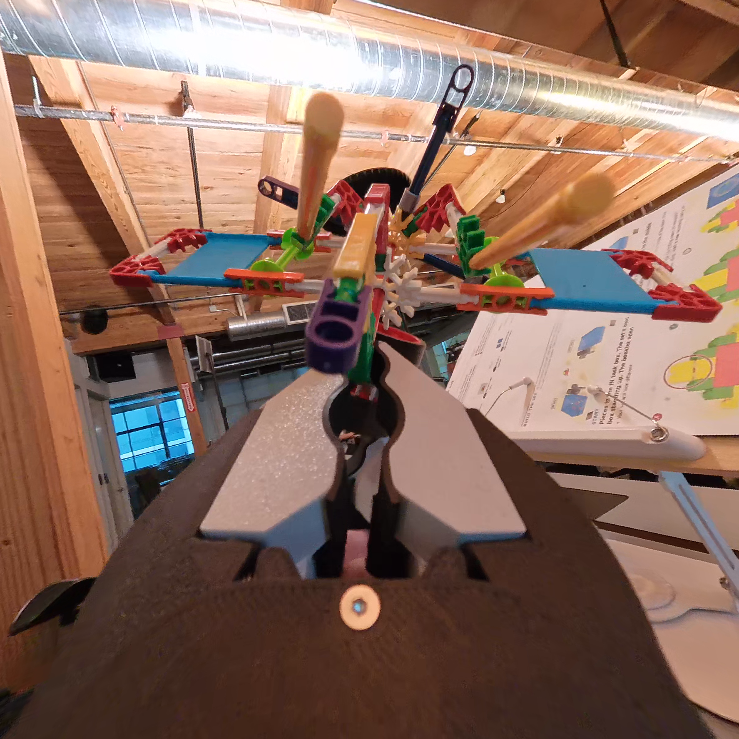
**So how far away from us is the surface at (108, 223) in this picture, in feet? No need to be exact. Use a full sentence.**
The surface at (108, 223) lies at roughly 11 feet from the camera.

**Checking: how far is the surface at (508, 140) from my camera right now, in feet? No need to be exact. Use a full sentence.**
The estimated depth of the surface at (508, 140) from the camera is 12 feet.

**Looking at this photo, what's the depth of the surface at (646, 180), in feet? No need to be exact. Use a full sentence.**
The estimated depth of the surface at (646, 180) from the camera is 16 feet.

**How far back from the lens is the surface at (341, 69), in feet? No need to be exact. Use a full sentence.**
The depth of the surface at (341, 69) is 5 feet.

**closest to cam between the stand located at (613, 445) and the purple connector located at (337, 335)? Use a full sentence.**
Comparing how far the stand located at (613, 445) and the purple connector located at (337, 335) are from the camera, the nearer is the purple connector.

